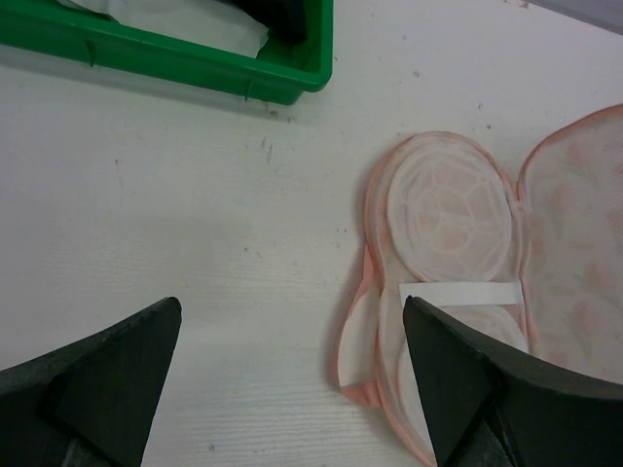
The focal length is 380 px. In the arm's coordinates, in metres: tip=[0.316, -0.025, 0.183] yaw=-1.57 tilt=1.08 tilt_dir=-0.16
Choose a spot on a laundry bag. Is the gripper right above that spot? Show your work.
Laundry bag: at (584, 242)
Spot straight below the gripper: (240, 309)
Error right in the picture ≈ 0.323 m
Error up in the picture ≈ 0.067 m
Picture right, in the arm's axes = (cos(yaw), sin(yaw)) = (cos(-1.57), sin(-1.57)) = (0.001, -1.000)
Picture up, in the arm's axes = (-sin(yaw), cos(yaw)) = (1.000, 0.001)
Move = error right · picture right + error up · picture up = 0.323 · (0.001, -1.000) + 0.067 · (1.000, 0.001) = (0.067, -0.323) m
Goal = tip + move = (0.316, -0.025) + (0.067, -0.323) = (0.383, -0.348) m
Length of the move = √(0.067² + (-0.323)²) = 0.330 m
Lined up (within 0.02 m)? 0.330 ≥ 0.02, so no
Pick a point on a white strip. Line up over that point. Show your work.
White strip: at (458, 291)
Spot straight below the gripper: (240, 309)
Error right in the picture ≈ 0.215 m
Error up in the picture ≈ 0.021 m
Picture right, in the arm's axes = (cos(yaw), sin(yaw)) = (cos(-1.57), sin(-1.57)) = (0.001, -1.000)
Picture up, in the arm's axes = (-sin(yaw), cos(yaw)) = (1.000, 0.001)
Move = error right · picture right + error up · picture up = 0.215 · (0.001, -1.000) + 0.021 · (1.000, 0.001) = (0.021, -0.215) m
Goal = tip + move = (0.316, -0.025) + (0.021, -0.215) = (0.337, -0.240) m
Length of the move = √(0.021² + (-0.215)²) = 0.216 m
Lined up already (within 0.02 m)? 0.216 ≥ 0.02, so no
